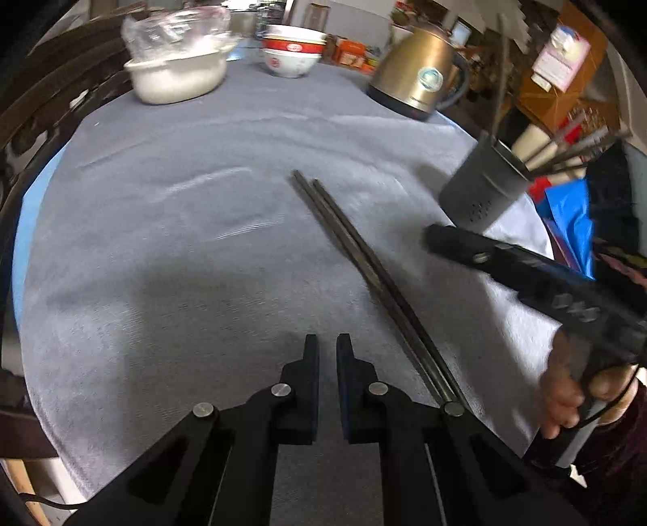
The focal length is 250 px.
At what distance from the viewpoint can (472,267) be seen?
0.383 ft

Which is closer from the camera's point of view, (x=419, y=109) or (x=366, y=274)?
(x=366, y=274)

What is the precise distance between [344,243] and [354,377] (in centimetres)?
11.9

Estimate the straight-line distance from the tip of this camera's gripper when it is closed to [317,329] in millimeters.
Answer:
21

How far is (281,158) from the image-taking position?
0.734 ft

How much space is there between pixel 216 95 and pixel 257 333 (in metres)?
0.361

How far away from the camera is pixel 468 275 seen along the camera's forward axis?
0.696ft

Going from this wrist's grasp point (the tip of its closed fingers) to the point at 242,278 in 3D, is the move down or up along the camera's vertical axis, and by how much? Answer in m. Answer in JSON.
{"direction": "up", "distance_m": 0.035}

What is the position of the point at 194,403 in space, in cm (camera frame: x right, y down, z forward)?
(-7.0, 6.8, 11.0)

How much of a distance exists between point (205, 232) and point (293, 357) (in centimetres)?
10.7

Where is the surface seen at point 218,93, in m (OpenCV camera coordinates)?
(-0.162, -0.286, 0.281)

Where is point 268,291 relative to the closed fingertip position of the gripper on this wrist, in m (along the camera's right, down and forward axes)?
(-0.034, -0.026, 0.024)

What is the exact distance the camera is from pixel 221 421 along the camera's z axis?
0.216 feet

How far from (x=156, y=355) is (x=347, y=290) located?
130mm

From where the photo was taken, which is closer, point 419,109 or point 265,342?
point 265,342

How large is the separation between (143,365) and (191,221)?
0.108 metres

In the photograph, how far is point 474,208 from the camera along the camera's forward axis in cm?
21.6

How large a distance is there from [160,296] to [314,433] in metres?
0.124

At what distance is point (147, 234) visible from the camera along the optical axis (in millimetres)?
149

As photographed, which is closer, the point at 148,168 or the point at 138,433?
the point at 138,433

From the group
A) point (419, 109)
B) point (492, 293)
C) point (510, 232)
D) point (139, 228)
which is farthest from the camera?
point (419, 109)

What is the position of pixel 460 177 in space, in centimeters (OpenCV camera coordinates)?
(14.6, -10.7, 21.9)

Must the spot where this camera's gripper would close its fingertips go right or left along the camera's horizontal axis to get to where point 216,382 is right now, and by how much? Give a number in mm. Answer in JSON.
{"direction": "left", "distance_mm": 58}

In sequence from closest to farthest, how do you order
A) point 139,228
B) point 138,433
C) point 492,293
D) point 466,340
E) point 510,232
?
point 138,433 → point 139,228 → point 466,340 → point 492,293 → point 510,232

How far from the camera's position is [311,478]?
10.4 cm

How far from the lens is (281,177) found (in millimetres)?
210

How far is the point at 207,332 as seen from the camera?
0.432 feet
